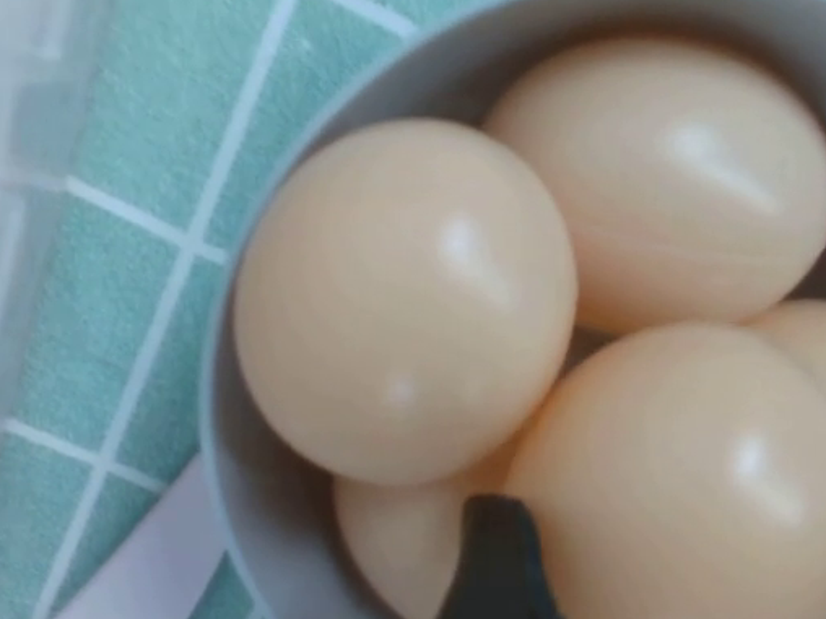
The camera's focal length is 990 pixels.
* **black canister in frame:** 0
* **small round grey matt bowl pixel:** (262, 525)
